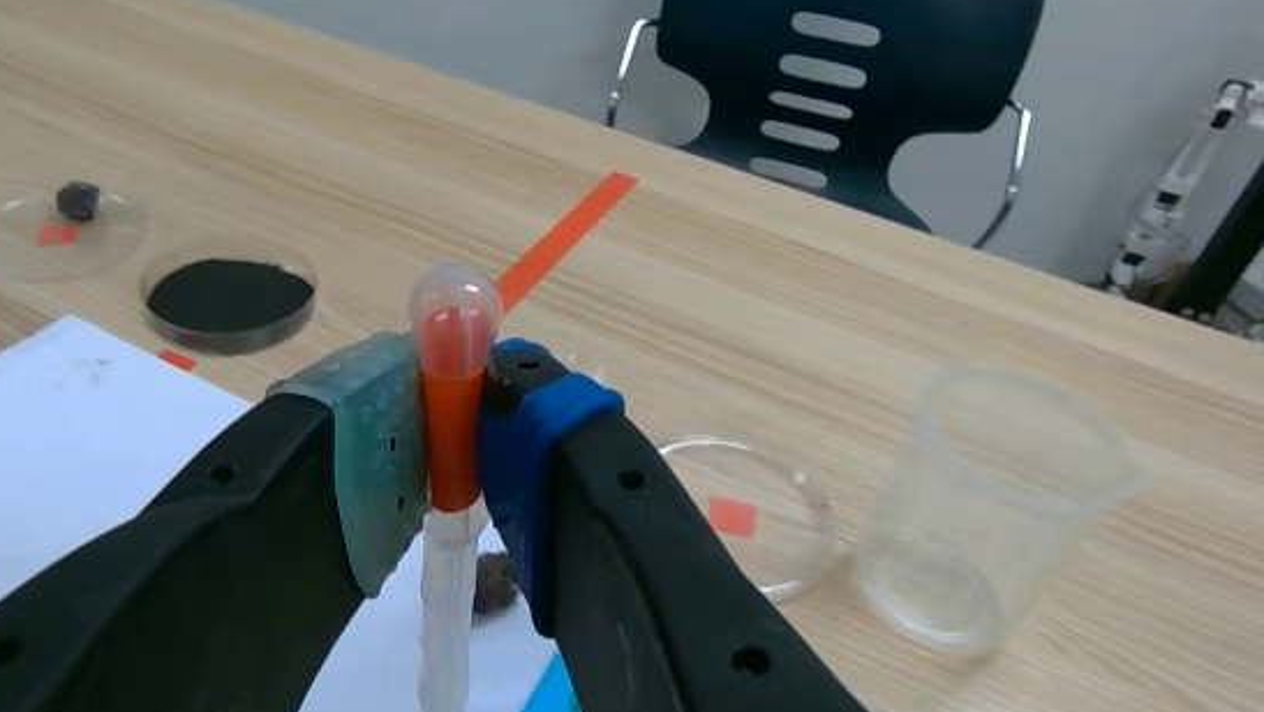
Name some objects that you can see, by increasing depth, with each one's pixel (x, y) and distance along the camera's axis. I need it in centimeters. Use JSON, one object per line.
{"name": "black rock", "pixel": [495, 583], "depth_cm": 34.5}
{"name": "clear plastic cup", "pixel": [997, 477], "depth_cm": 35.8}
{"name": "clear petri dish", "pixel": [772, 516], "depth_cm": 41.2}
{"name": "petri dish with black powder", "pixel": [213, 297], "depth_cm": 47.6}
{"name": "black rock", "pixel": [77, 199], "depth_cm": 51.2}

